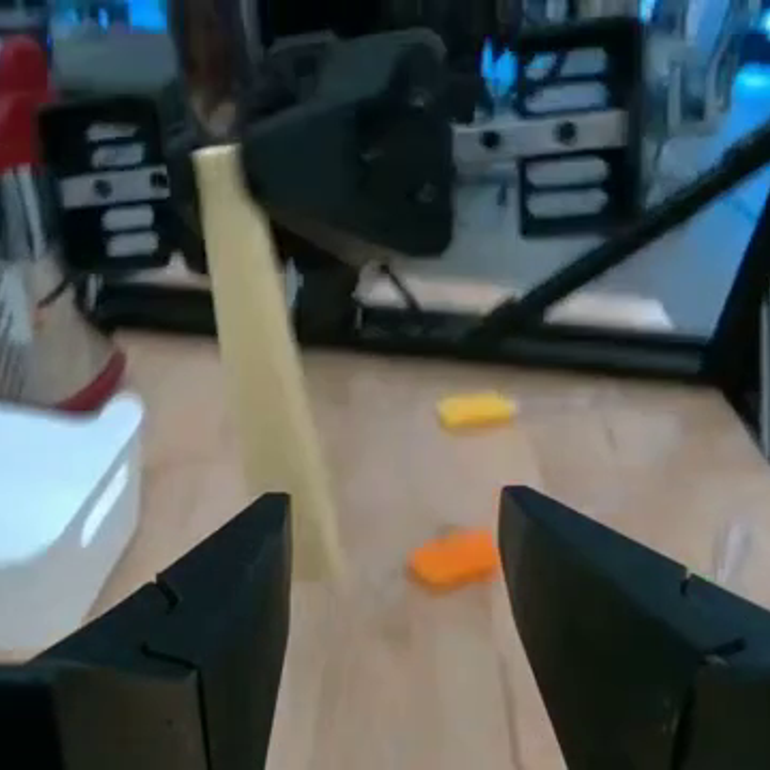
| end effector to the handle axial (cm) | 4 |
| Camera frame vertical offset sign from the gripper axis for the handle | up |
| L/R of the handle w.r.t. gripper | left |
